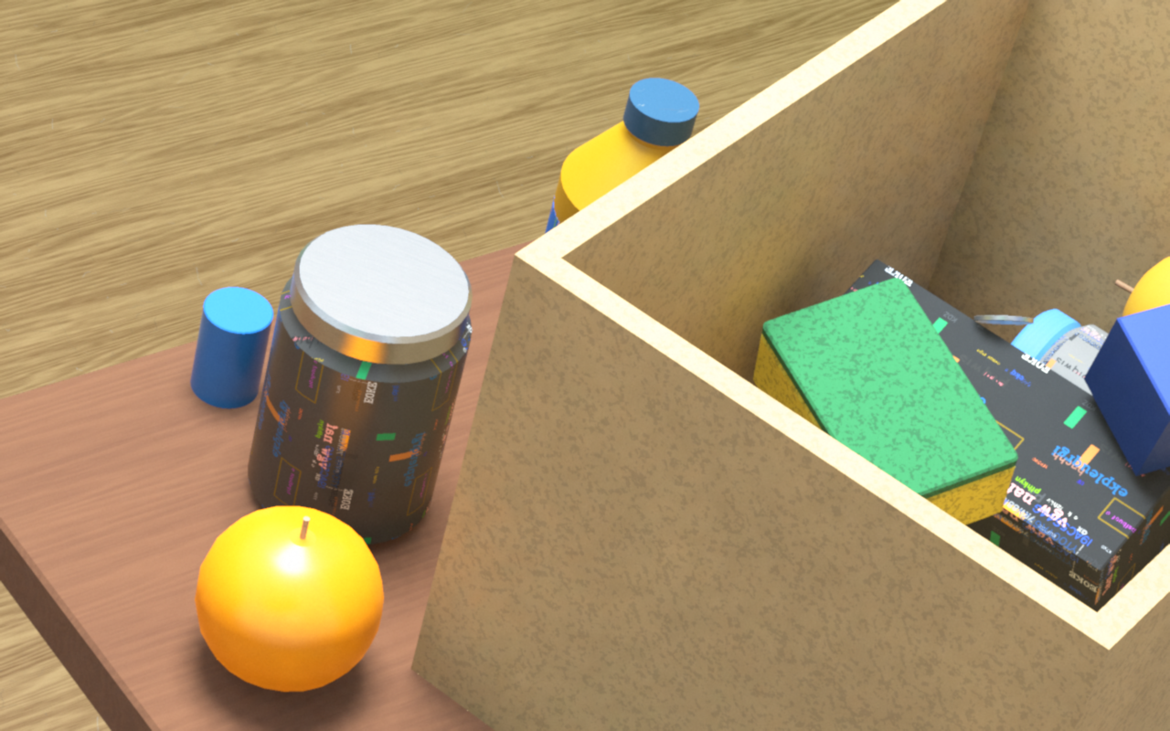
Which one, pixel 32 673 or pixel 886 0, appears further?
pixel 886 0

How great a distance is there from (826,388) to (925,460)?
0.050 m

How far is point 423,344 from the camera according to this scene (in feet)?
4.483

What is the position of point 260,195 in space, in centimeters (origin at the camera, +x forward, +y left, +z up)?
(280.2, 26.3, 13.9)

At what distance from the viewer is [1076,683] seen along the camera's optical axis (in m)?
1.173

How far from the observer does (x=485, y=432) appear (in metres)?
1.301

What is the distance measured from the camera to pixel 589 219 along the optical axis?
4.180 feet

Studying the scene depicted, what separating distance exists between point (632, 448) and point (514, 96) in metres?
1.739

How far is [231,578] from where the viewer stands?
1.329 m

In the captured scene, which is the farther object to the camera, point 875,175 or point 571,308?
point 875,175

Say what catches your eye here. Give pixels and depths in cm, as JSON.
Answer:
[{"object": "coin", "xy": [1003, 320], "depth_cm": 143.2}, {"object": "sponge", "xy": [890, 396], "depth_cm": 137.5}]

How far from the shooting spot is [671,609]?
1281 millimetres

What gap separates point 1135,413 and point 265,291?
4.635 feet

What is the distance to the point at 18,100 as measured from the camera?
9.282 ft

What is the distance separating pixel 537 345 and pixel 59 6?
1.753 metres

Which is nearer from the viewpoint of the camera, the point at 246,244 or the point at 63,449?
the point at 63,449

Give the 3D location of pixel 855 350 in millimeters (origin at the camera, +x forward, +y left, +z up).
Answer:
(1387, -109, 6)

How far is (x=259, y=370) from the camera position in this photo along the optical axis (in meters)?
1.479
